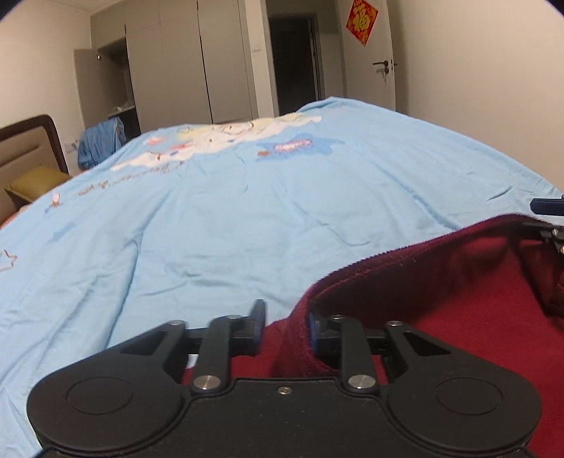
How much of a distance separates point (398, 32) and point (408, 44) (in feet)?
0.697

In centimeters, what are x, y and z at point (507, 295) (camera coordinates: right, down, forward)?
(19.8, 4.7, 16.9)

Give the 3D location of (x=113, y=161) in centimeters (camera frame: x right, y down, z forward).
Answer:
(-81.5, -38.7, 100.6)

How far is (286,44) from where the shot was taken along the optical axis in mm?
3311

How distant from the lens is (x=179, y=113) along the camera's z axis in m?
2.365

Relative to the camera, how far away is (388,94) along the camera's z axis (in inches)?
73.32

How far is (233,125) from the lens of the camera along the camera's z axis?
52.09 inches

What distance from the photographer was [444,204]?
0.374m

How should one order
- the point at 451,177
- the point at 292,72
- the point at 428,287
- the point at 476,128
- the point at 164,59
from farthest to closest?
the point at 292,72 > the point at 164,59 > the point at 476,128 > the point at 451,177 > the point at 428,287

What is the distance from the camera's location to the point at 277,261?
306 millimetres

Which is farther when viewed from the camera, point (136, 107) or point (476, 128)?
point (136, 107)

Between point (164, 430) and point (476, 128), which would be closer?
point (164, 430)

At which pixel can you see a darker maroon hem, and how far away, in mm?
(405, 254), 163 mm

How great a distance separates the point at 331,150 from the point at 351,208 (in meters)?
0.322

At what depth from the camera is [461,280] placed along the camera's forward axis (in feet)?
0.597

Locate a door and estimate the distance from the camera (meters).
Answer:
[370,53], 1.844 meters

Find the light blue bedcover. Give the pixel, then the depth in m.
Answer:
[212,211], 0.429 m

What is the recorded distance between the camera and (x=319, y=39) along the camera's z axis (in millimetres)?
3060

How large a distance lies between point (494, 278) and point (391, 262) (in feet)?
0.415

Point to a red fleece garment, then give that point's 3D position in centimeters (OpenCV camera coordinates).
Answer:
(441, 317), at (11.9, 5.8, 17.1)

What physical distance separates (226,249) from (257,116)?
260.0 cm
